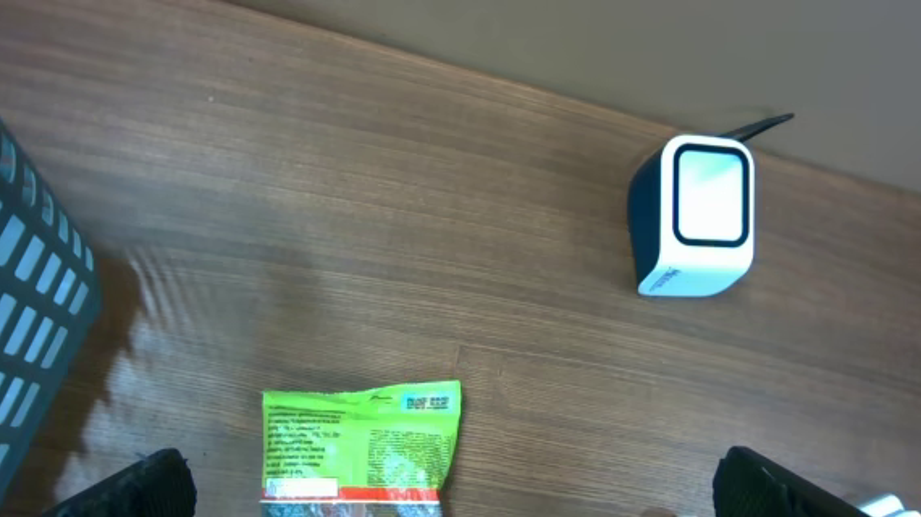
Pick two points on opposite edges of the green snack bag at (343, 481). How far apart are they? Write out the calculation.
Physical size: about 12.1 cm
Opposite edges: (262, 481), (443, 481)
Apparent size = 443 - 262 = 181 px
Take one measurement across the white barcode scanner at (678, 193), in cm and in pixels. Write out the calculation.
Physical size: about 10.5 cm
Opposite edges: (632, 180), (753, 214)
Apparent size = sqrt((753 - 632)^2 + (214 - 180)^2) = 126 px
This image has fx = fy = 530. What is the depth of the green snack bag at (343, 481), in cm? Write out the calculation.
Depth = focal length * physical size / apparent size = 530 * 12.1 / 181 = 35.4 cm
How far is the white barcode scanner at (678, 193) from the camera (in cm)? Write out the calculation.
Depth = focal length * physical size / apparent size = 530 * 10.5 / 126 = 44.2 cm
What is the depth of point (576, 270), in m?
0.47
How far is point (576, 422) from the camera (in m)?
0.42
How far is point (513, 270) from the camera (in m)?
0.46
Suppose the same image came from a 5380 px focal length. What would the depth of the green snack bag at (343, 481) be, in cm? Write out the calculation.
Depth = focal length * physical size / apparent size = 5380 * 12.1 / 181 = 359.7 cm
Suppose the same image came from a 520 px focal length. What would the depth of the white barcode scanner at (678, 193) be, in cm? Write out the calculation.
Depth = focal length * physical size / apparent size = 520 * 10.5 / 126 = 43.3 cm
